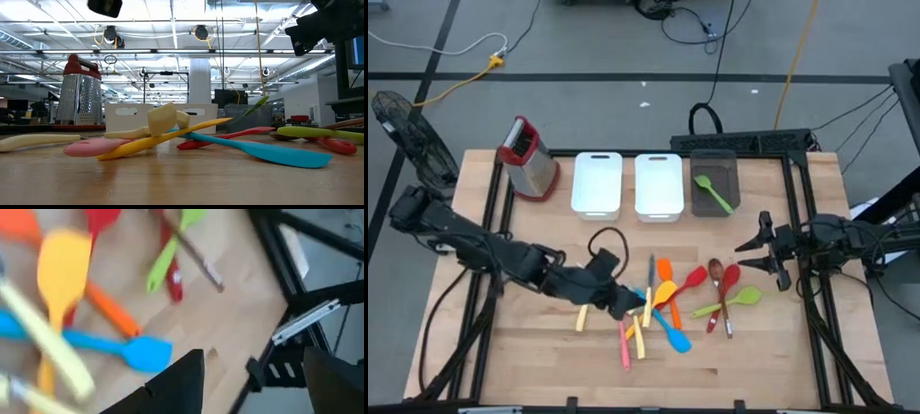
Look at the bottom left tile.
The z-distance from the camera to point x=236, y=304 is 468 millimeters.
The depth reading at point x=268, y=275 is 555 millimeters.
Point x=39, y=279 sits 244 millimeters from the camera.
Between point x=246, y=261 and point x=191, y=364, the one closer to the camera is point x=191, y=364.
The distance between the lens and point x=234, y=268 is 482 millimeters.
